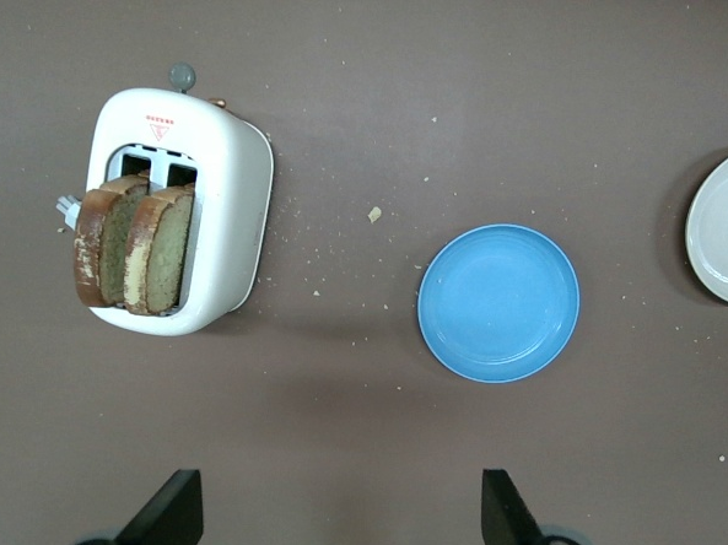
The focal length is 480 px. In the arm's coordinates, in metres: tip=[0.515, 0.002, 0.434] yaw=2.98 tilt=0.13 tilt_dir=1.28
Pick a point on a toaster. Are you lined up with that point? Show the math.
Toaster: at (171, 134)
Spot straight below the gripper: (371, 275)
Gap right in the image: about -0.167 m
Gap up in the image: about 0.153 m
Image right, in the arm's axes = (cos(yaw), sin(yaw)) = (cos(2.98), sin(2.98)) = (-0.987, 0.161)
Image up, in the arm's axes = (-sin(yaw), cos(yaw)) = (-0.161, -0.987)
Move = gap right * image right + gap up * image up = -0.167 * (-0.987, 0.161) + 0.153 * (-0.161, -0.987) = (0.140, -0.178) m
Goal = tip + move = (0.515, 0.002) + (0.140, -0.178) = (0.655, -0.176) m
Length of the move = sqrt(0.140^2 + (-0.178)^2) = 0.226 m
Lined up (within 0.02 m)? 0.226 >= 0.02, so no
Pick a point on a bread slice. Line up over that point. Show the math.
Bread slice: at (161, 224)
Spot straight below the gripper: (371, 275)
Gap right in the image: about -0.158 m
Gap up in the image: about 0.079 m
Image right, in the arm's axes = (cos(yaw), sin(yaw)) = (cos(2.98), sin(2.98)) = (-0.987, 0.161)
Image up, in the arm's axes = (-sin(yaw), cos(yaw)) = (-0.161, -0.987)
Move = gap right * image right + gap up * image up = -0.158 * (-0.987, 0.161) + 0.079 * (-0.161, -0.987) = (0.143, -0.103) m
Goal = tip + move = (0.515, 0.002) + (0.143, -0.103) = (0.658, -0.101) m
Length of the move = sqrt(0.143^2 + (-0.103)^2) = 0.176 m
Lined up already (within 0.02 m)? 0.176 >= 0.02, so no
